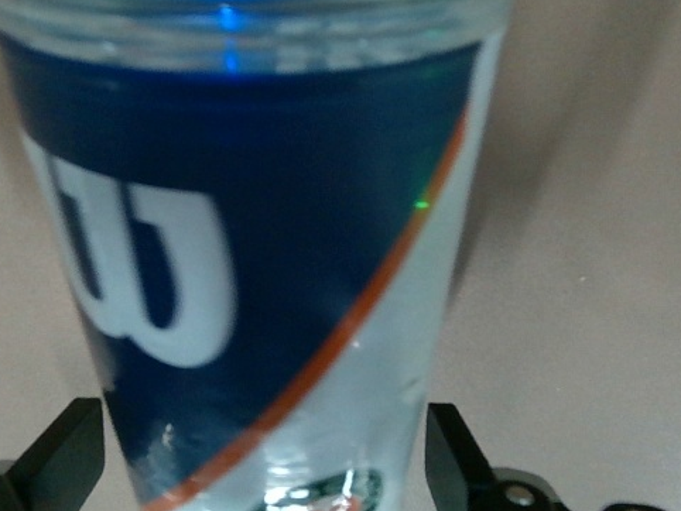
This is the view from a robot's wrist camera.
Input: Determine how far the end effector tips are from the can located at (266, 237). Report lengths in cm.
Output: About 8.8 cm.
